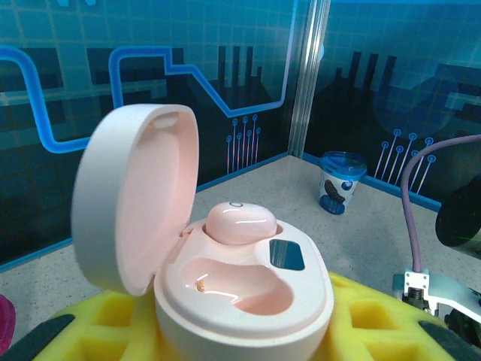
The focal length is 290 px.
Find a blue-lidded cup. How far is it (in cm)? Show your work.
Pixel: (343, 168)
Opposite edges: (342, 152), (342, 213)
Size in the image = 213 - 152 = 61 px
Actual size ≈ 12.6 cm
Depth = focal length * actual size / size in the image = 290 * 12.6 / 61 = 59.9 cm
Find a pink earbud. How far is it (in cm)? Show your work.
Pixel: (234, 223)
Opposite edges: (206, 223), (276, 223)
Size in the image = 276 - 206 = 70 px
Actual size ≈ 2.0 cm
Depth = focal length * actual size / size in the image = 290 * 2.0 / 70 = 8.3 cm
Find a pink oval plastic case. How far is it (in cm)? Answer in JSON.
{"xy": [124, 176], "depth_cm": 4.5}
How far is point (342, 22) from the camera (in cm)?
73.2
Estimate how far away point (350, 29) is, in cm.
72.4
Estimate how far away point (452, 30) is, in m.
0.593
